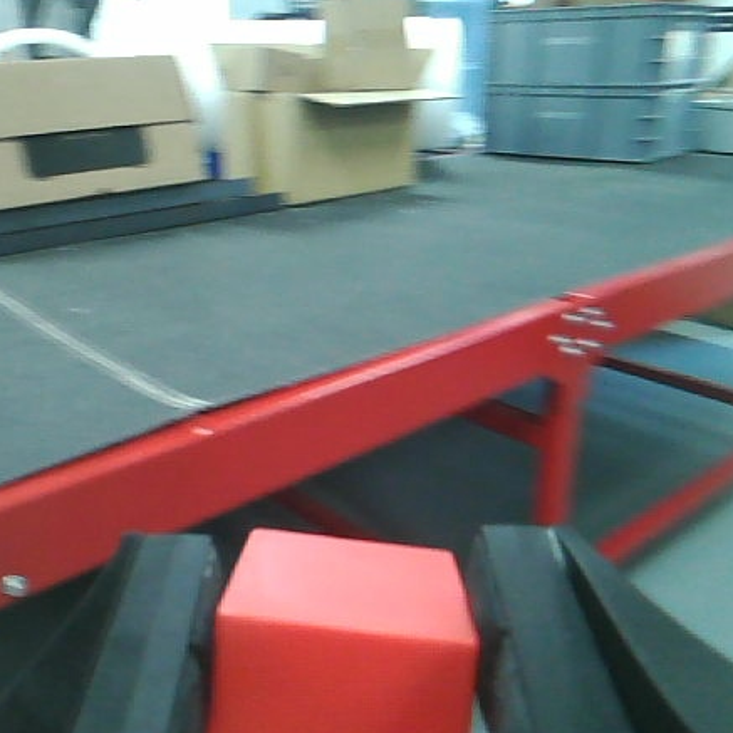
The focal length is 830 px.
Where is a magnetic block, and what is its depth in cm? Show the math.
Pixel: (346, 700)
Opposite edges: (215, 657), (474, 681)
Apparent span = √((474 - 215)² + (681 - 657)²) = 260 px
Physical span ≈ 3.1 cm
Distance = focal length × physical span / apparent span = 830 × 3.1 / 260 = 9.9 cm
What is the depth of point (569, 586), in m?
0.100
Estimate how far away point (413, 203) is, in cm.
184.4
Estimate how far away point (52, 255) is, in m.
1.492
